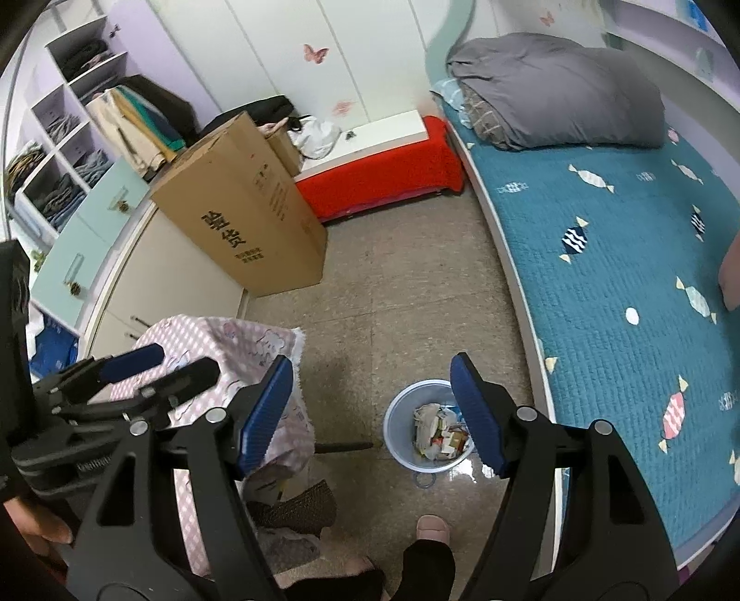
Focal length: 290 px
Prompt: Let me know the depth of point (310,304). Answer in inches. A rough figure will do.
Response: around 53 inches

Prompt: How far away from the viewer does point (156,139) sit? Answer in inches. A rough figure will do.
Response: around 35 inches

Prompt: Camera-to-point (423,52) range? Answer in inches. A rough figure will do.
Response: around 41 inches

